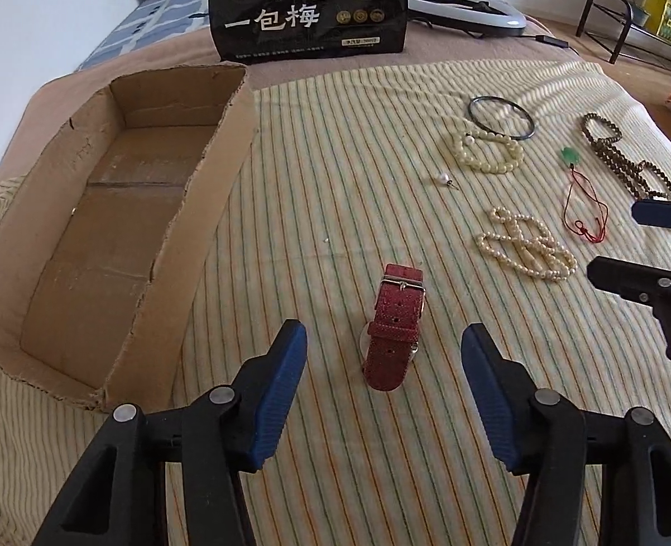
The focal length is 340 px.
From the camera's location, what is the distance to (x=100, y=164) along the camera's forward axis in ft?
0.863

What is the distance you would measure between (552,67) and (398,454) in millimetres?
493

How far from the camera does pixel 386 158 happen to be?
257mm

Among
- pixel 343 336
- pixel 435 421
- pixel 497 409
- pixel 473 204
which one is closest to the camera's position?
pixel 497 409

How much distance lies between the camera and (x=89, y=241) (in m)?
0.226

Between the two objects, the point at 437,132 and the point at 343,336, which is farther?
the point at 437,132

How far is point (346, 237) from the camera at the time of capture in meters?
0.223

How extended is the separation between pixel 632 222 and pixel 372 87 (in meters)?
0.283

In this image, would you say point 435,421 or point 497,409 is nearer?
point 497,409

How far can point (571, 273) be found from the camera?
0.660 ft

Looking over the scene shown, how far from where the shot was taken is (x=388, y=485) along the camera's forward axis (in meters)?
0.151

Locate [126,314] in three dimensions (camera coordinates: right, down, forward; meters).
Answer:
(-0.139, 0.030, 0.198)

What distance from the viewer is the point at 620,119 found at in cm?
29.1

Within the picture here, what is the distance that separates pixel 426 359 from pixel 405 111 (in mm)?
224

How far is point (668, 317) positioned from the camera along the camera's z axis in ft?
0.311

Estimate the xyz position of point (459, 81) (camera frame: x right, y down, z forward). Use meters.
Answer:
(0.131, -0.208, 0.317)

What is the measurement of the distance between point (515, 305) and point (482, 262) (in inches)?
1.41

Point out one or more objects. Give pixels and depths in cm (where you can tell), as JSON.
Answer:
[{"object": "open cardboard box", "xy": [99, 223], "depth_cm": 23.4}, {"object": "red-strapped watch", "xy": [395, 325], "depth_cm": 13.9}, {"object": "green pendant", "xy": [585, 207], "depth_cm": 23.0}, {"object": "pale bead bracelet", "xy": [487, 151]}, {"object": "dark bangle", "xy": [501, 118]}, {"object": "ring light", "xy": [468, 9]}]
